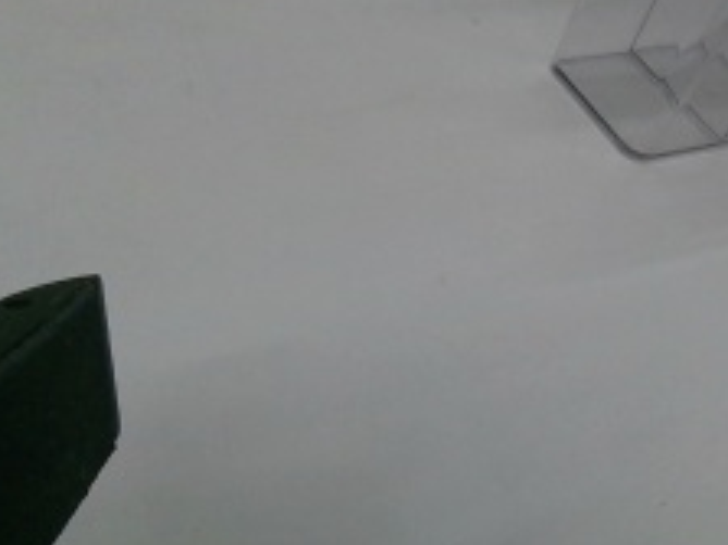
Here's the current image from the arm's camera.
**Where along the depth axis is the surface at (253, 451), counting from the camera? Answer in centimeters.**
15.8 centimeters.

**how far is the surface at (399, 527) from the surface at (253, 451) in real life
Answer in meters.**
0.036 meters.

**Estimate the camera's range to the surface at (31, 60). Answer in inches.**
9.1 inches.

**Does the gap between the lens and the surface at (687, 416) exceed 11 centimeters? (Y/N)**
Y.

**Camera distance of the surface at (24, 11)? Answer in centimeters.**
24.6 centimeters.

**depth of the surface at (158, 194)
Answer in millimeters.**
202 millimeters.

